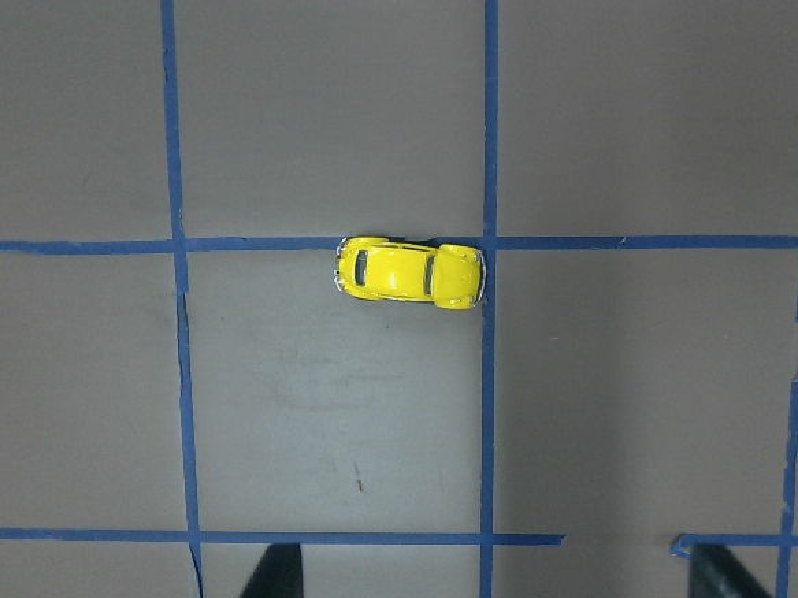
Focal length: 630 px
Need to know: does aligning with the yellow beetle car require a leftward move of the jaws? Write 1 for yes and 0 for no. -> 1
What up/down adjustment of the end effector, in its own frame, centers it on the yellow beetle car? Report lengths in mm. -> According to the wrist camera, the yellow beetle car sits relative to the claw's center line at 69 mm up.
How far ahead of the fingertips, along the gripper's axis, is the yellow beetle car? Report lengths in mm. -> In the gripper's forward direction, the gap from the tips to the yellow beetle car measures 307 mm.
